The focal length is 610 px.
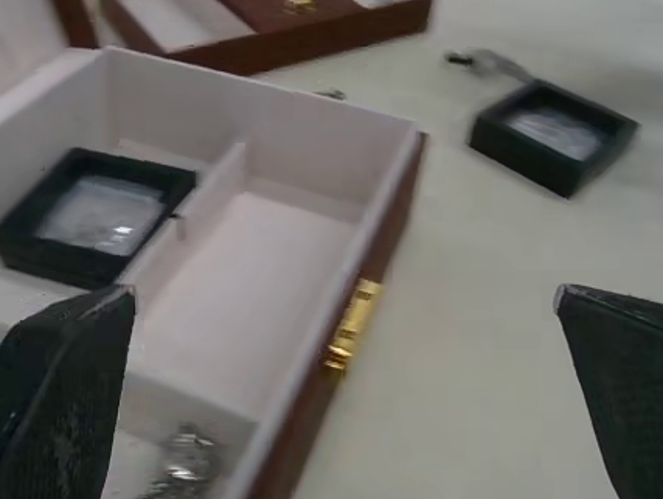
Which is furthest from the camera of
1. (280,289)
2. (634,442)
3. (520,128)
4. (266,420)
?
(520,128)

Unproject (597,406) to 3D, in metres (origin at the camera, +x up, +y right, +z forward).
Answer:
(-0.023, 0.039, 0.092)

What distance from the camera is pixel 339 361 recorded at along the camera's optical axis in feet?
0.602

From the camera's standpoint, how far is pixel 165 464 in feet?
0.644

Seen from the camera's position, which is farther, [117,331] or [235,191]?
[235,191]

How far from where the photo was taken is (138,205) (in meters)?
0.275

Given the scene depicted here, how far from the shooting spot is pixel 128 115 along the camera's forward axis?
12.09 inches

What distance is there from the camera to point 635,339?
0.082 metres

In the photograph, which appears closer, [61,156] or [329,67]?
[61,156]

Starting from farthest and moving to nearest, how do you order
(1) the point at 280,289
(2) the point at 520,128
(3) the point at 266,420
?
(2) the point at 520,128
(1) the point at 280,289
(3) the point at 266,420

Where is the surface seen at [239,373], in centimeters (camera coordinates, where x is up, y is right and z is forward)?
(-4.5, -3.4, 22.3)

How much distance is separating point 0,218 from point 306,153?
0.137 metres

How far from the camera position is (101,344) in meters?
0.081

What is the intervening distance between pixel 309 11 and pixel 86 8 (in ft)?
0.533

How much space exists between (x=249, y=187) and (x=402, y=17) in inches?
8.42

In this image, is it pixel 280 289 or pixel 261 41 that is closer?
pixel 280 289

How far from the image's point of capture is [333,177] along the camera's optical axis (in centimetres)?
28.8

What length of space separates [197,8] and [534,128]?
0.246 metres

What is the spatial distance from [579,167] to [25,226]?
0.877 ft

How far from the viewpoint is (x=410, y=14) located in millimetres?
441

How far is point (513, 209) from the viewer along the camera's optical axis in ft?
1.037

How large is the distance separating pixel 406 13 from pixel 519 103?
123 millimetres

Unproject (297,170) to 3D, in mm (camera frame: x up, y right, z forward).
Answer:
(38, -17, 292)
